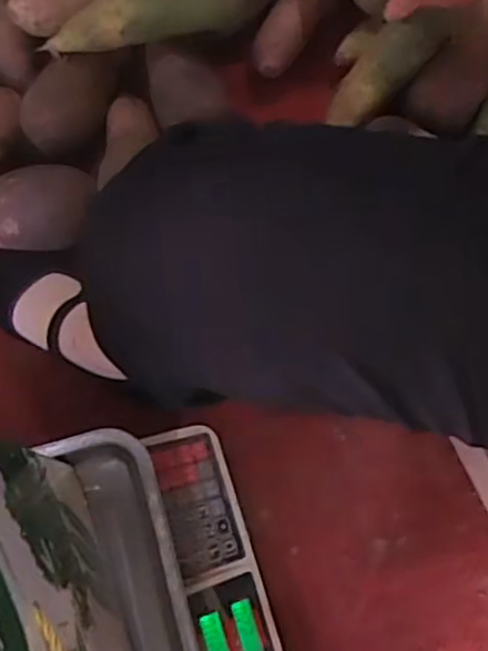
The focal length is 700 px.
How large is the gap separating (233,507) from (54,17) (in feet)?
1.654

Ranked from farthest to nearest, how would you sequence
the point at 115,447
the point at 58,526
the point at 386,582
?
the point at 386,582, the point at 115,447, the point at 58,526

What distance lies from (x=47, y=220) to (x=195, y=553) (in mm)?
341

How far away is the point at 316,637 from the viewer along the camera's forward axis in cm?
63.3

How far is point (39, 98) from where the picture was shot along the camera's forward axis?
2.256ft

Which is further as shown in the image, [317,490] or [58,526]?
[317,490]

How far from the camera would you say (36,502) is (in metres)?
0.431

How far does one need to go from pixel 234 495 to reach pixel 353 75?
0.430 metres

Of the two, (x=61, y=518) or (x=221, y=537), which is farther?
(x=221, y=537)

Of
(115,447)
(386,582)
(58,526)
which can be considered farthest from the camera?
(386,582)

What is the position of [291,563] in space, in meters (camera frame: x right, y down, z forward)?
(0.044, 0.224, 0.649)

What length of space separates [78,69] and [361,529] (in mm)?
529

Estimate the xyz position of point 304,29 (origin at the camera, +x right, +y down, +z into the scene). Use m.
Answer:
(0.063, -0.308, 0.733)

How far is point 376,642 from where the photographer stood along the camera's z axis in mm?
635

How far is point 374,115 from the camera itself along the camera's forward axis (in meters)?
0.701

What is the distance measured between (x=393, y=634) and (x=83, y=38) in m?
0.637

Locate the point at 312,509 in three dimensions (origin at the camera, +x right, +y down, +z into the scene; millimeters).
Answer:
(65, 176, 663)

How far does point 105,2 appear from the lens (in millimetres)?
672

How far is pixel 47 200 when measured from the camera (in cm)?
66.5

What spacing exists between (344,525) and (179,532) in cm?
16.5

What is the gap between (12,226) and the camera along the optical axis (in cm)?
66.6

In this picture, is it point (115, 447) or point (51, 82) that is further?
point (51, 82)

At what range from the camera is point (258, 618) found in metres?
0.604
